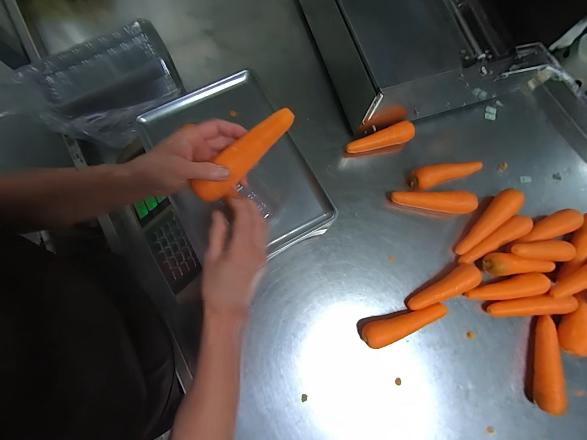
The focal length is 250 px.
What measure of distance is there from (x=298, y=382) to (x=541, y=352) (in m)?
0.483

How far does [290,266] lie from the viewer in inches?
21.15

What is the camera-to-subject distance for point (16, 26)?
0.631 m

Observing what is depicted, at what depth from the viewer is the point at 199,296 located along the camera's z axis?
47.0cm

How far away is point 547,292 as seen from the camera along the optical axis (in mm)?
507

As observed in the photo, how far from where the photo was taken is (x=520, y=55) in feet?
1.890

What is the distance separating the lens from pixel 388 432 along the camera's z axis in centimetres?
46.7

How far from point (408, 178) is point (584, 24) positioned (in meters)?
0.643

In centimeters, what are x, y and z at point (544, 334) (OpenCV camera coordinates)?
(50.4, 23.1, 50.7)

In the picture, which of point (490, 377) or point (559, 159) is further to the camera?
point (559, 159)

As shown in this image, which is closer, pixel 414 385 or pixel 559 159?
pixel 414 385

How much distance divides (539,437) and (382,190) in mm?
559

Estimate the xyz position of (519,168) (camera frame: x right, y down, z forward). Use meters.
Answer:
(0.548, -0.126, 0.612)

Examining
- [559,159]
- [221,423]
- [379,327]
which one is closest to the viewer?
[221,423]

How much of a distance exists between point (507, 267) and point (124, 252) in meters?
0.778

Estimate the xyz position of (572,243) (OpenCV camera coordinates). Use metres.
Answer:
(0.600, 0.050, 0.542)

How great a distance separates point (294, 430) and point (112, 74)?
781 mm

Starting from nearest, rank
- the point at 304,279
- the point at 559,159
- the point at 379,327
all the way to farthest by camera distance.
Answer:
the point at 379,327 < the point at 304,279 < the point at 559,159

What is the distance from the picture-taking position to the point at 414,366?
1.633ft

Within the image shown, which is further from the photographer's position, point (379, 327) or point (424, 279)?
point (424, 279)

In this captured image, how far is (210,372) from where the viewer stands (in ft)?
0.954

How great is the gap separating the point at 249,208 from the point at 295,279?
27.0 cm

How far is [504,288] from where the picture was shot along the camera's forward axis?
0.514m
